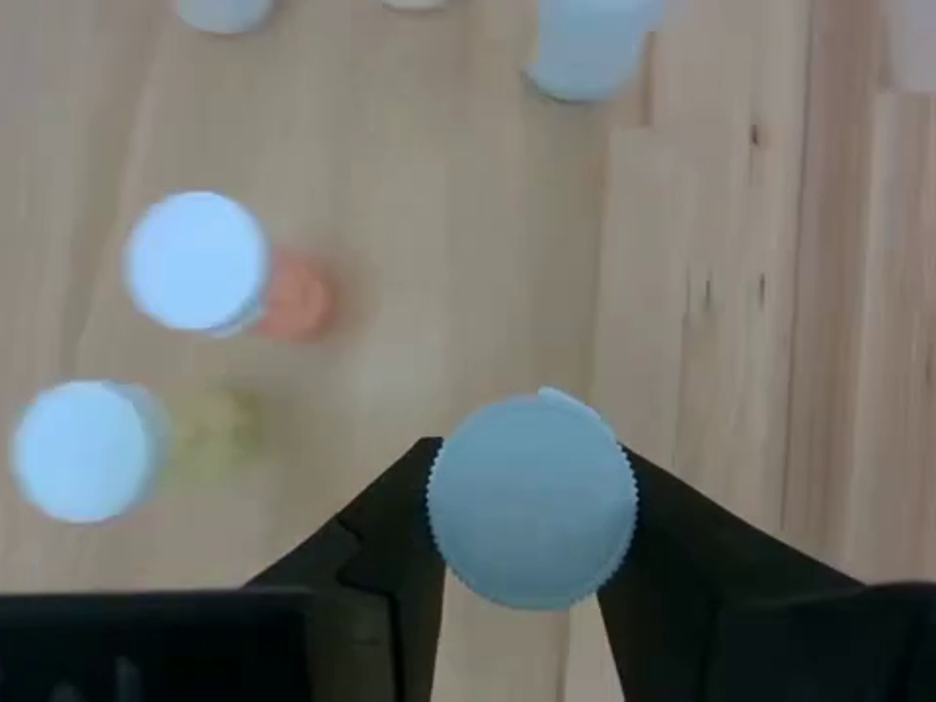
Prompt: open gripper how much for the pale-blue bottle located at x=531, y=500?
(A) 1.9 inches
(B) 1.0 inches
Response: B

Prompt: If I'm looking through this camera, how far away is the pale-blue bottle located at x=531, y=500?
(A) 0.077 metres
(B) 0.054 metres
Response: A

